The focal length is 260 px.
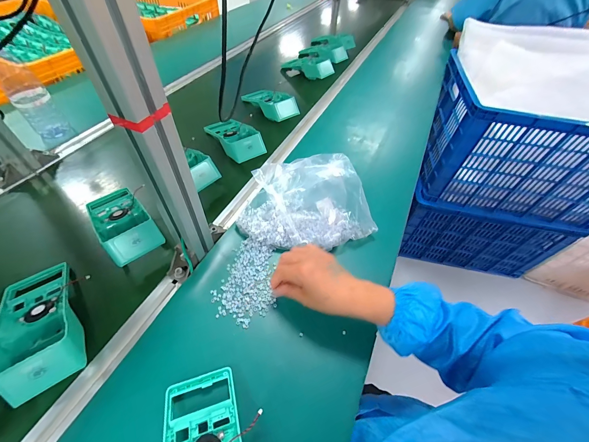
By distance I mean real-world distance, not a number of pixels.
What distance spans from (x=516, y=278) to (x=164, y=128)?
169.0 cm

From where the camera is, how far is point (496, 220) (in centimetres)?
108.2

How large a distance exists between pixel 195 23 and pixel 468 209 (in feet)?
4.837

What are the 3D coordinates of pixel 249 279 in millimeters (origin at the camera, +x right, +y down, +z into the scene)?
(-74, 96, 431)

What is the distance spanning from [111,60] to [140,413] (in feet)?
1.245

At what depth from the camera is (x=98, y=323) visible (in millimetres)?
386

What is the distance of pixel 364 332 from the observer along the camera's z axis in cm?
38.8

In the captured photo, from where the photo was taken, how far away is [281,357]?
368 millimetres

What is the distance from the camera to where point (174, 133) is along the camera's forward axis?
287 millimetres

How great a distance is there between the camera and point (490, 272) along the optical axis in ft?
4.412

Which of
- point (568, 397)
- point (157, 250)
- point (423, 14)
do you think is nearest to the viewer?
point (568, 397)

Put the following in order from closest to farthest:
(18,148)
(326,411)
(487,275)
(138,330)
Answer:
(326,411) → (138,330) → (18,148) → (487,275)

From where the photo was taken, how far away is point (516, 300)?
136.5 centimetres

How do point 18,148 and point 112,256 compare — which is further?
point 18,148

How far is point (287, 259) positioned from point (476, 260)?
51.17 inches

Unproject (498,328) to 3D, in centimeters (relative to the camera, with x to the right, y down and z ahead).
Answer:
(23.4, 12.3, 30.2)

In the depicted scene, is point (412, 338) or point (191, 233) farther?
point (191, 233)

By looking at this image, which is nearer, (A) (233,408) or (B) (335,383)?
(A) (233,408)

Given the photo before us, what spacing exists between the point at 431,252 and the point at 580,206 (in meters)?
0.543

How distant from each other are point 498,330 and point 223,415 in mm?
330

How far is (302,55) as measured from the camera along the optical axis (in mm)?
1043

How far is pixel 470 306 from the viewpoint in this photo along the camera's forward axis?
34.1 centimetres

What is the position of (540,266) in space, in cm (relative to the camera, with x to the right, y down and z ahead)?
(117.7, 21.8, 126.3)
